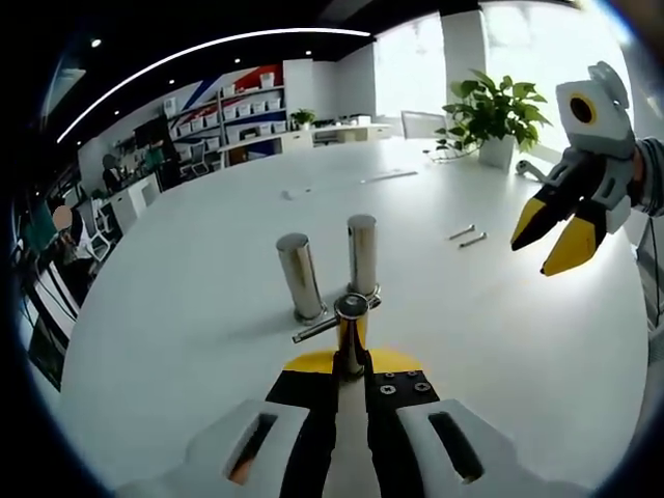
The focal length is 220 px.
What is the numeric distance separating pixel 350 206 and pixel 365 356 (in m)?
0.25

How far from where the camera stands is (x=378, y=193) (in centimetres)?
36.2

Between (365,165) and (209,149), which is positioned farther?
(209,149)

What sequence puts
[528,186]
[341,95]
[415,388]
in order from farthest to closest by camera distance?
[341,95]
[528,186]
[415,388]

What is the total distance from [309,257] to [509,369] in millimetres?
156

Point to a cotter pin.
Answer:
(311, 330)

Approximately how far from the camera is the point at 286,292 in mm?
183

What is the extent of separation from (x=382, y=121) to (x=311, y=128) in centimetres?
164.0

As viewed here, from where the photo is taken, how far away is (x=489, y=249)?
216mm

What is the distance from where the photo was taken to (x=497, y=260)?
19.8cm

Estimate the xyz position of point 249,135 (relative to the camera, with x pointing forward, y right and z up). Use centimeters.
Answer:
(406.4, -218.8, 266.2)

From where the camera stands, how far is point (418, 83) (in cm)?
255.5

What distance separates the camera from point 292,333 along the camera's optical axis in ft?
0.48

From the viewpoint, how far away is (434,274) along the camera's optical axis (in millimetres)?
190

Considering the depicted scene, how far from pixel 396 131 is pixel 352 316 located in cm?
417.2

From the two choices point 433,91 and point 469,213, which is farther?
point 433,91

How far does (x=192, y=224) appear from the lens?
0.32 meters

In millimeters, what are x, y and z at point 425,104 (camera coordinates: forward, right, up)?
(2647, 1217, 2303)
